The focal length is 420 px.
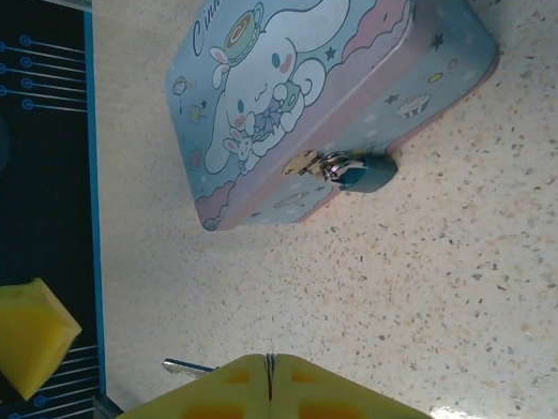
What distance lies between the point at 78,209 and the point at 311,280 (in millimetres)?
591

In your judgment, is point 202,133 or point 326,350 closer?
point 202,133

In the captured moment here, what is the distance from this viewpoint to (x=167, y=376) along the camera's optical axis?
484mm

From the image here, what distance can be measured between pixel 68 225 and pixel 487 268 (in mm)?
708

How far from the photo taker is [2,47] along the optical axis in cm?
68.6

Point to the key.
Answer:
[183,368]

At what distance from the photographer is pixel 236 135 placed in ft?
0.770

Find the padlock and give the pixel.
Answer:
[364, 170]

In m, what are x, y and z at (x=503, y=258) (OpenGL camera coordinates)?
(0.105, -0.023, -0.197)

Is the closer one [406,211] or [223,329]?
[406,211]

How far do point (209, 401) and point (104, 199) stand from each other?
651mm

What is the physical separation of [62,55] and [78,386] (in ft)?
1.942

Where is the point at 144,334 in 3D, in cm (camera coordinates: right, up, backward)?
(-17.7, -16.4, -53.9)

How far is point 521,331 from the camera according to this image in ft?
0.626

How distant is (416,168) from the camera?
233 mm

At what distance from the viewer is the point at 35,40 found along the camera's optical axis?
2.360ft

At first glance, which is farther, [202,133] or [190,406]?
[202,133]

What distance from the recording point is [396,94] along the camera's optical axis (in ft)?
0.605

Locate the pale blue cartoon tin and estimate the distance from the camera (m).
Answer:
(318, 89), 0.185 m

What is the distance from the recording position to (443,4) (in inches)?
6.77
